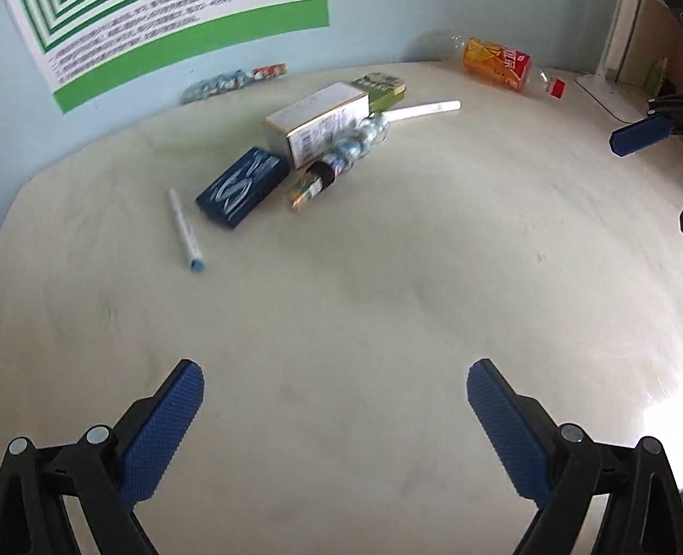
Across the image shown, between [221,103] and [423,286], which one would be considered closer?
[423,286]

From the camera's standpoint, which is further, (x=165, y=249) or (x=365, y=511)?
(x=165, y=249)

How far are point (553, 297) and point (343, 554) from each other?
259 mm

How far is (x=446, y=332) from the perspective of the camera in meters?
0.237

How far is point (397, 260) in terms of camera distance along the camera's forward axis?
0.271 metres

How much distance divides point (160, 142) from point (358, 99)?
289 mm

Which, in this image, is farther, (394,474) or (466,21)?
(466,21)

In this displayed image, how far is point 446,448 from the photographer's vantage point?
195 mm

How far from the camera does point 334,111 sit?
0.308 metres

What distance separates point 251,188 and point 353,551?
312mm

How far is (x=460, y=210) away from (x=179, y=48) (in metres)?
0.466

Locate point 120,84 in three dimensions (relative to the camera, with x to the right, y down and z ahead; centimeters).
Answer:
(-36.1, -31.9, 38.2)

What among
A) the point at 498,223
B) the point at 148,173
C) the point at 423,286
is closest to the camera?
the point at 423,286

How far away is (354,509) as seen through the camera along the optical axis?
0.179m

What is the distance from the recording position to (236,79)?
42.8 cm

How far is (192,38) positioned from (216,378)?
474mm

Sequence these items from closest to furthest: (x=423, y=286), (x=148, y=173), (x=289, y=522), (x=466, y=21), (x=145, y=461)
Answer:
1. (x=145, y=461)
2. (x=289, y=522)
3. (x=423, y=286)
4. (x=148, y=173)
5. (x=466, y=21)

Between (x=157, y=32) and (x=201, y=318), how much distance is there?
17.23 inches

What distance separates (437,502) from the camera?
17.7 centimetres

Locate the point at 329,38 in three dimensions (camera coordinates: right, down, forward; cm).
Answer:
(-1.8, -37.1, 41.6)

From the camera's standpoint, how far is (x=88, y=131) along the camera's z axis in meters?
0.429

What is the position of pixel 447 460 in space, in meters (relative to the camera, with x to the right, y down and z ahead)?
(0.072, 0.124, 0.191)

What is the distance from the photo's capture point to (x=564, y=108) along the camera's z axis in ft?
1.278
